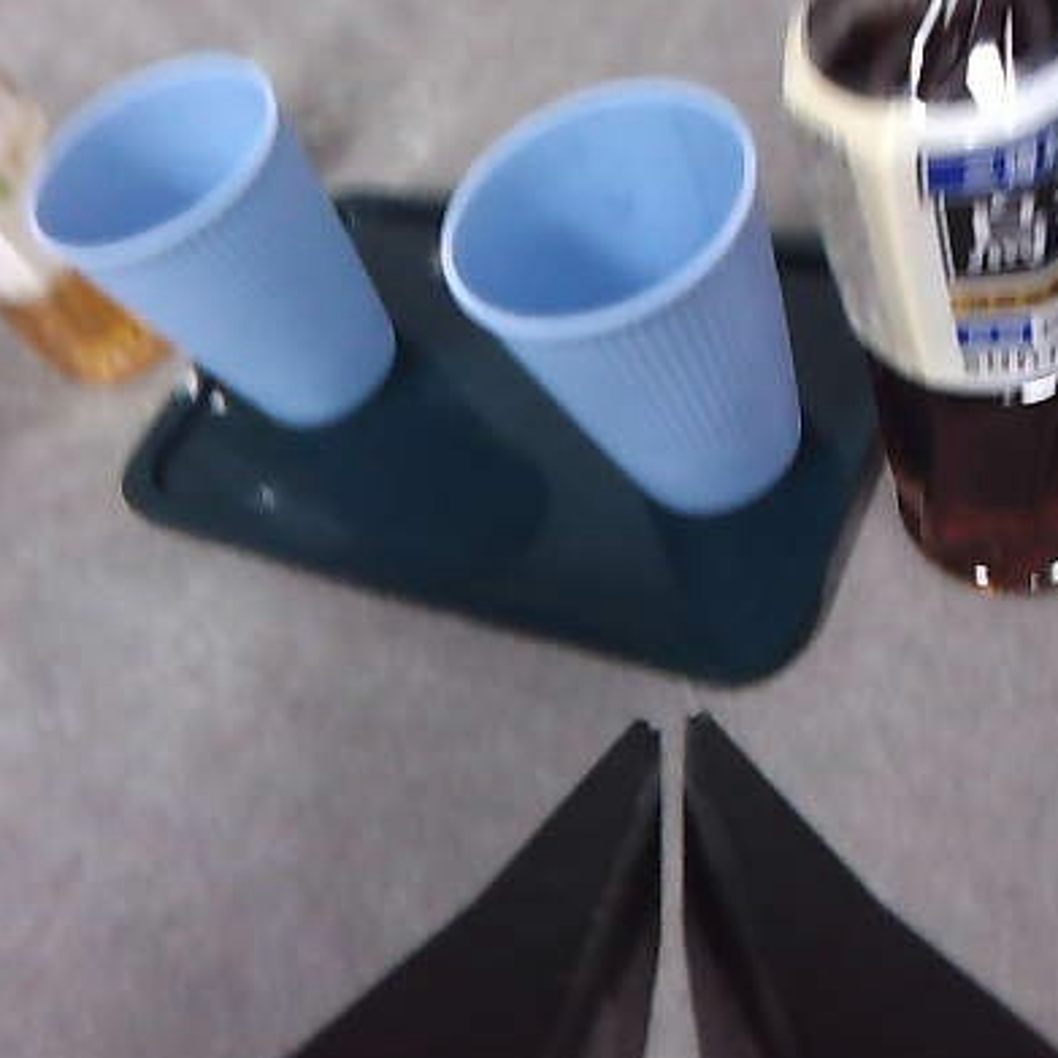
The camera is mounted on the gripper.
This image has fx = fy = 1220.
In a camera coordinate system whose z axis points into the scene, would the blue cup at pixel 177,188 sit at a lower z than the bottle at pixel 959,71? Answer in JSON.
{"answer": "no"}
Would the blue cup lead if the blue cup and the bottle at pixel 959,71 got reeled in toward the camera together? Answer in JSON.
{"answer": "no"}
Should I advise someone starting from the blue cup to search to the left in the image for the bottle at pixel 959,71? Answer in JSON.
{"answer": "no"}
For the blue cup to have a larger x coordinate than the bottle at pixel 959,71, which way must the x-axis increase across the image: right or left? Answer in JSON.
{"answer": "left"}
